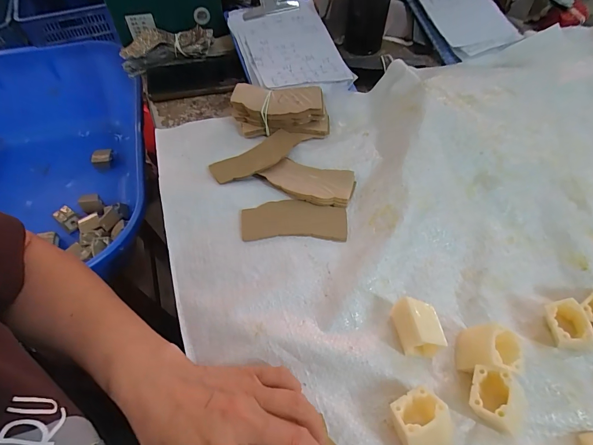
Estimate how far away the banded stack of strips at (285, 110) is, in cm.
42.6
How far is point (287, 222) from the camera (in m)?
0.356
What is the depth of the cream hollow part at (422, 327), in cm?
27.5
